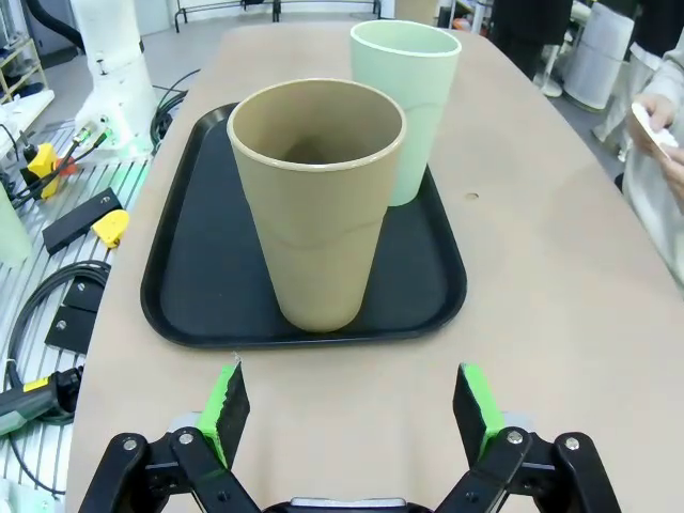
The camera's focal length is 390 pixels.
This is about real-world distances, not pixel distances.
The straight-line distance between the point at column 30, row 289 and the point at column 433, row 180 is 0.59 m.
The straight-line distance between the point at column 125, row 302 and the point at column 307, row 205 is 0.22 m.
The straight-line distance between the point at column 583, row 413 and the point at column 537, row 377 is 0.05 m.
